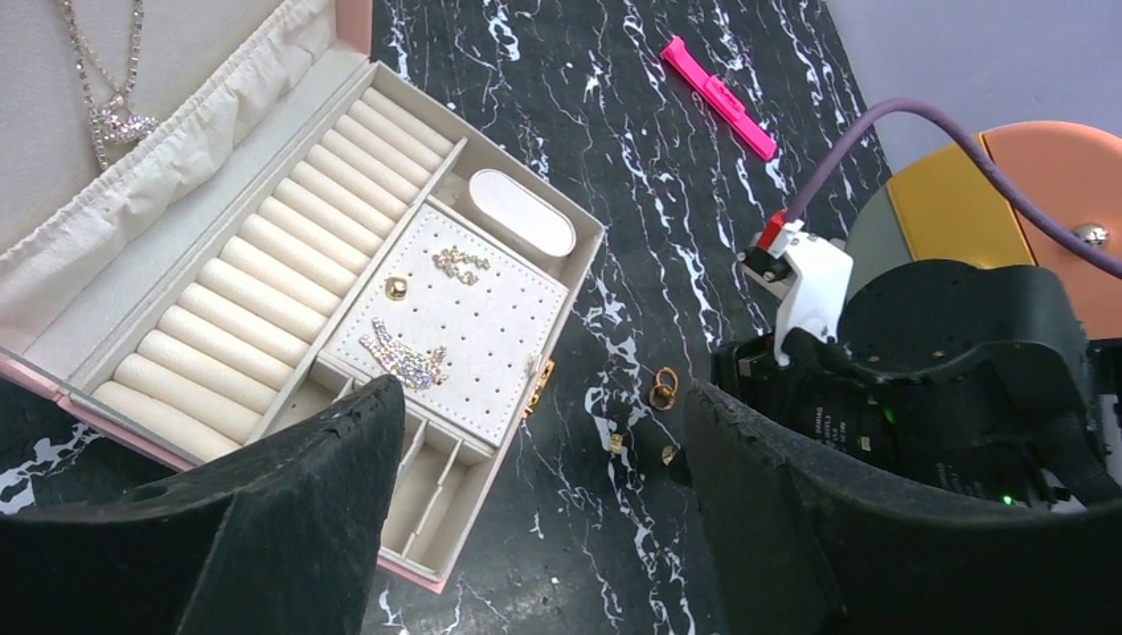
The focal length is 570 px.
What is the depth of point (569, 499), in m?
0.384
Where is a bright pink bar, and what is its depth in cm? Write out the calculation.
Location: (707, 85)
Endpoints: (668, 45), (775, 153)
Size in the image = √((775 − 668)² + (153 − 45)²) = 152 px
Actual size ≈ 16.0 cm
Distance = focal length × actual size ÷ size in the image = 570 × 16.0 ÷ 152 = 60.0 cm
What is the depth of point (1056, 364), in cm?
19.0
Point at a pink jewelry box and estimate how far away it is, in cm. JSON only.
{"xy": [192, 283], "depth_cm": 25.6}
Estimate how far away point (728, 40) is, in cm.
64.8
